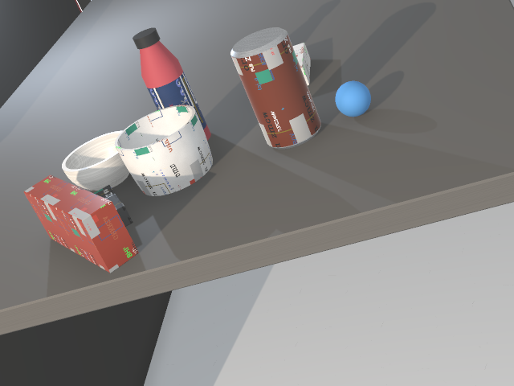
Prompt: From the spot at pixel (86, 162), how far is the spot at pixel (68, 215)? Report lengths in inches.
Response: 9 in

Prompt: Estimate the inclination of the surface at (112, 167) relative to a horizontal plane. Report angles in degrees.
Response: 80°

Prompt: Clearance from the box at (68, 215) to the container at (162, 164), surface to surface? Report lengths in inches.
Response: 3 in

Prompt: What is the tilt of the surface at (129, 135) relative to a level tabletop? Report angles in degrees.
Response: 89°

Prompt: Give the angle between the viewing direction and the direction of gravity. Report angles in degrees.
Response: 64°

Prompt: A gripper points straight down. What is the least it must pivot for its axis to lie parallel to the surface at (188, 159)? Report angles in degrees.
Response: 4°

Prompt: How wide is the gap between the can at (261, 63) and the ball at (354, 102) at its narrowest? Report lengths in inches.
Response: 1 in

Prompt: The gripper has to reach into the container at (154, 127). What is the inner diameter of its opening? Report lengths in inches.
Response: 4 in

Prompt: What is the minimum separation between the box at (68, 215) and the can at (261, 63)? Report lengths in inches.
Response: 8 in

